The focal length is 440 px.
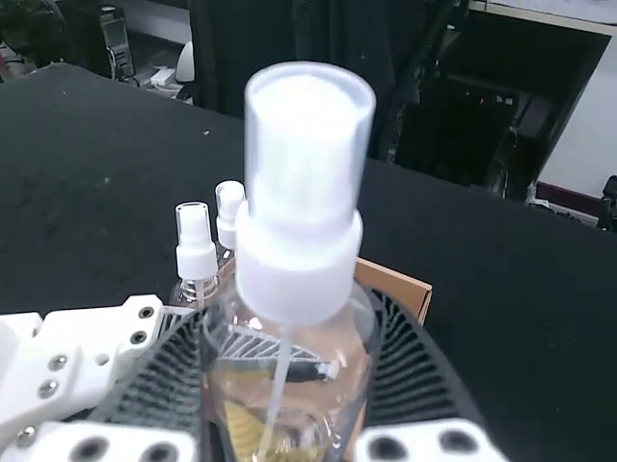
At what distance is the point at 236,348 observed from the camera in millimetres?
102

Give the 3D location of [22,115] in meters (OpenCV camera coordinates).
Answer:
(-0.363, -0.144, 0.570)

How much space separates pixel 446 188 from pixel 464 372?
0.794ft

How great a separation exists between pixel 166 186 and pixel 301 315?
417 mm

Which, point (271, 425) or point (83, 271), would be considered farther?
point (83, 271)

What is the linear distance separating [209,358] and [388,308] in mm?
46

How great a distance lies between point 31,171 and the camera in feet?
1.60

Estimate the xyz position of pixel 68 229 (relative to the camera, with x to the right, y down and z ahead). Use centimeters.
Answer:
(-22.6, 0.3, 42.7)

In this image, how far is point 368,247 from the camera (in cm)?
42.9

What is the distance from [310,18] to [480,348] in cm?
55.9

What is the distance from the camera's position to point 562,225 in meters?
0.47

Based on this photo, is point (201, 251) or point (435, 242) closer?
point (201, 251)

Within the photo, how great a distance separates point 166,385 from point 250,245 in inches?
1.30

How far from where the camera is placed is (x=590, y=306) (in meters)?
0.39

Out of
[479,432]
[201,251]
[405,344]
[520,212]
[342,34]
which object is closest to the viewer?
[479,432]

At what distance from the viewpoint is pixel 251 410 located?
10.4 cm

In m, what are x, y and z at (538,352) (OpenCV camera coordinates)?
(0.185, 0.099, 0.346)

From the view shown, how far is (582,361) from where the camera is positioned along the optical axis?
34.1 centimetres

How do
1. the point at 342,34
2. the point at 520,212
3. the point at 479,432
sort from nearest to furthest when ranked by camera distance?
the point at 479,432 < the point at 520,212 < the point at 342,34

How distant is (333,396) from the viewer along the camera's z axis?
4.16 inches

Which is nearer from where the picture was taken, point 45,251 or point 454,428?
point 454,428

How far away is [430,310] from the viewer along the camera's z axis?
37.5 cm

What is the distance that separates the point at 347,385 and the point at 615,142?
2011mm
